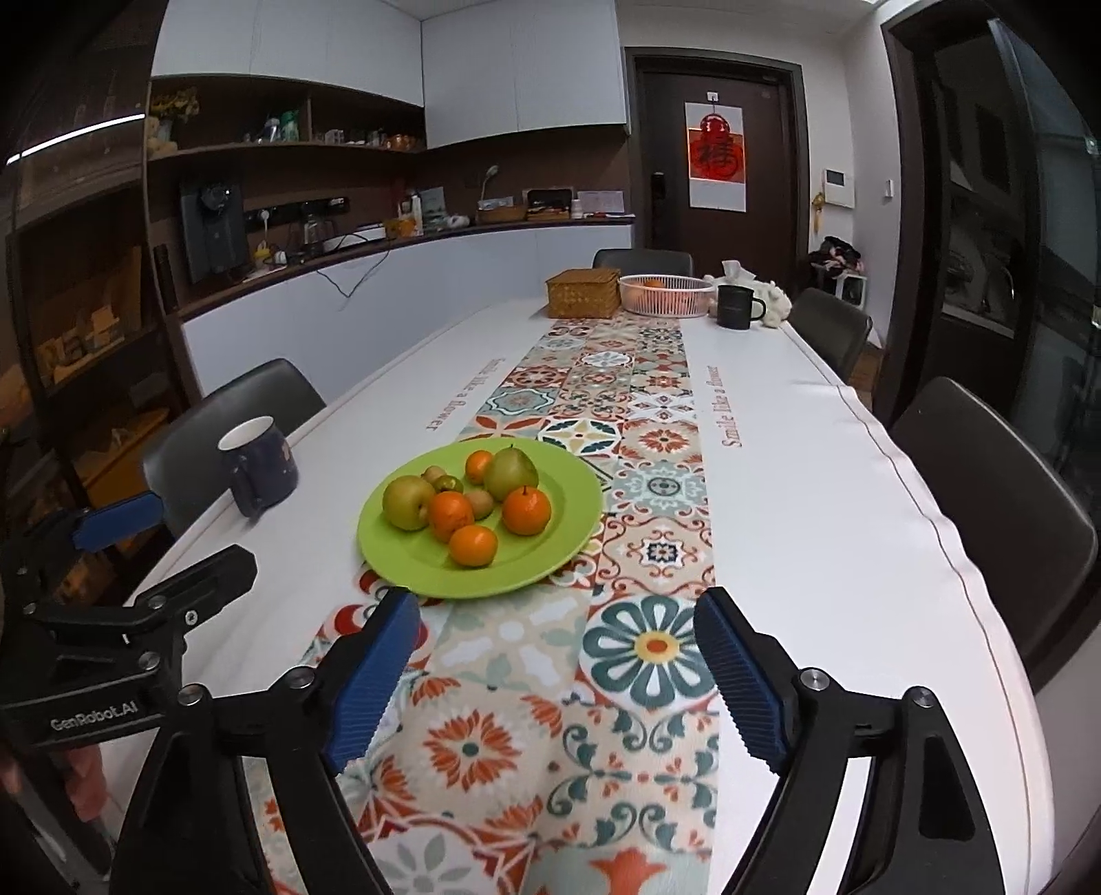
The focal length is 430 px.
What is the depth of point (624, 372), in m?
0.666
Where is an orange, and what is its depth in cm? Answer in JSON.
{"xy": [472, 545], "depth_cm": 31.2}
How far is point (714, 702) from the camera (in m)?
0.220
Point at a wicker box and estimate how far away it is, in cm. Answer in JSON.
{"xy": [575, 293], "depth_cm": 95.2}
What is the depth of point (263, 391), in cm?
57.6
